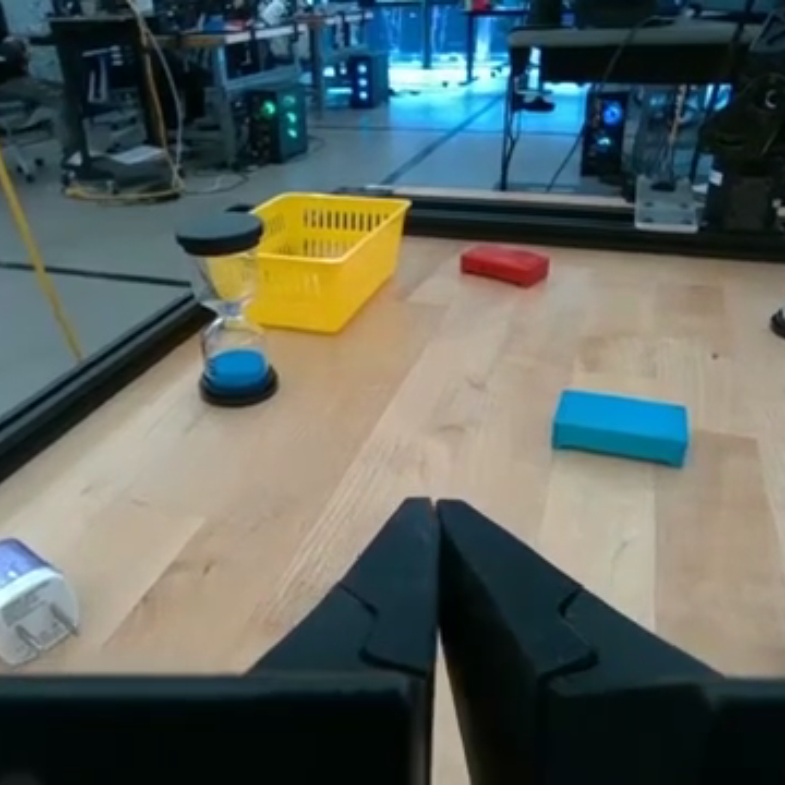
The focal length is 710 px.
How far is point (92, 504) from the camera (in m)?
0.327
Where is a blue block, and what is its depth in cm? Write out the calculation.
Location: (605, 424)
Edges: (554, 417), (688, 436)
Apparent size = √((688 − 554)² + (436 − 417)²) = 135 px
Physical size ≈ 6.2 cm
Distance = focal length × physical size / apparent size = 710 × 6.2 / 135 = 32.6 cm
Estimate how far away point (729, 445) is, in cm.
34.9
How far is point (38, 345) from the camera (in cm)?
240.0
